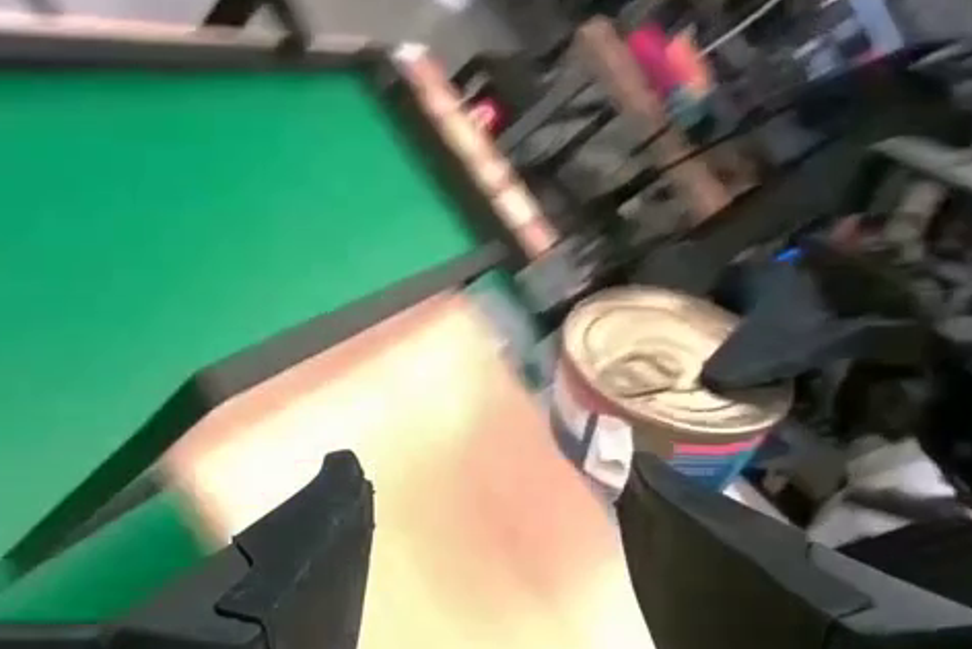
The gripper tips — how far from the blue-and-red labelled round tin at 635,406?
5.6 inches.

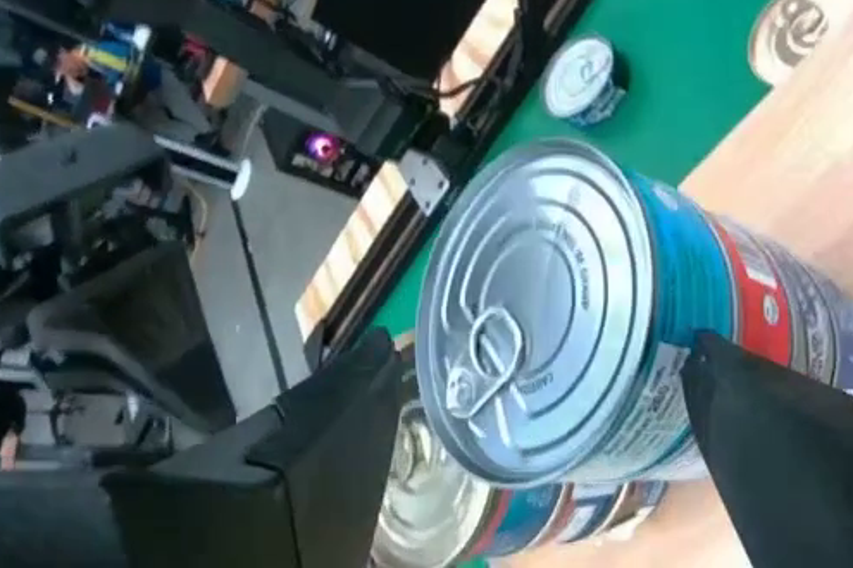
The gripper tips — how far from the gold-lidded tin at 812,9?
15.2 inches.

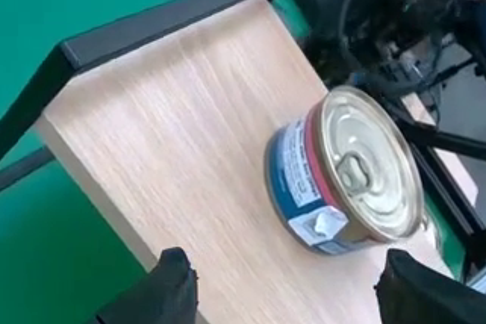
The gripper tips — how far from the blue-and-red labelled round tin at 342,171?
5.4 inches.

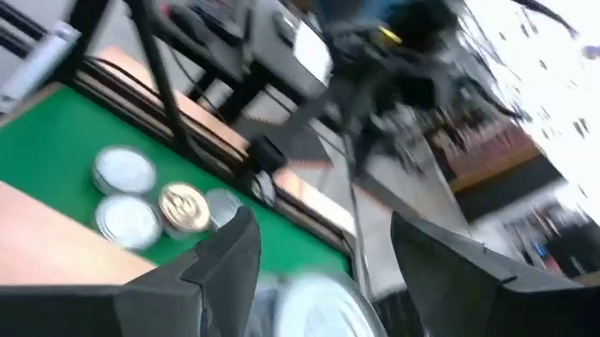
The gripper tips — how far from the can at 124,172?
17.7 inches.

